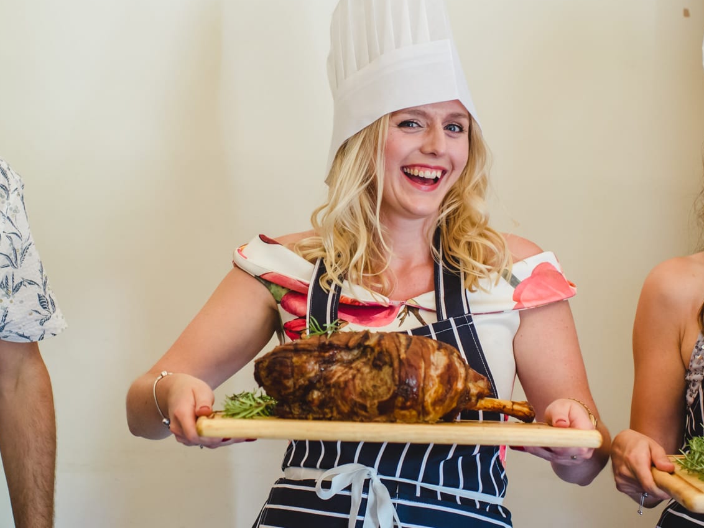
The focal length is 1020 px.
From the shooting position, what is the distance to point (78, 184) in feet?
9.71

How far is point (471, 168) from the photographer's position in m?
2.35

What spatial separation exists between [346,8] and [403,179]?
47 centimetres

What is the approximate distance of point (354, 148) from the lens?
229 cm

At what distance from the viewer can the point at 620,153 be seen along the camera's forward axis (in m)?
3.07

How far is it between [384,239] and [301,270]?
0.20 metres

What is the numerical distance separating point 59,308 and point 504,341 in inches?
51.2

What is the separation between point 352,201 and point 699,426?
35.5 inches

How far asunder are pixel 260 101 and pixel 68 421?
1.11 metres

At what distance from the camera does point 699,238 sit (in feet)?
10.2

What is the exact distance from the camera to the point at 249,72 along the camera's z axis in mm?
2975

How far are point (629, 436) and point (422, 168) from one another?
2.28 ft

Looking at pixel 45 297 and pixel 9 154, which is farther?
pixel 9 154

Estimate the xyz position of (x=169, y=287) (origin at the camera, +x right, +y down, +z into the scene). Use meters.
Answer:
(-0.55, 0.07, 3.01)

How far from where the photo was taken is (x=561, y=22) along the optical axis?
304 centimetres

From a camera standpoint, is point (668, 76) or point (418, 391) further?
point (668, 76)

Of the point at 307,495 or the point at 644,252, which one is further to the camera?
the point at 644,252

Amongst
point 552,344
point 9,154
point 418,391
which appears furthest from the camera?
point 9,154

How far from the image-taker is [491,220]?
120 inches

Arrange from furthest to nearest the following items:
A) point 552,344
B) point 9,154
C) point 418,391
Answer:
point 9,154 → point 552,344 → point 418,391

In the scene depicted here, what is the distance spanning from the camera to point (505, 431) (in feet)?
5.67

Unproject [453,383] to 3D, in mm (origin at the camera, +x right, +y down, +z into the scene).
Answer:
(187, 222, 1925)

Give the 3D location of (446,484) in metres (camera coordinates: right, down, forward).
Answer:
(0.19, 0.45, 2.11)
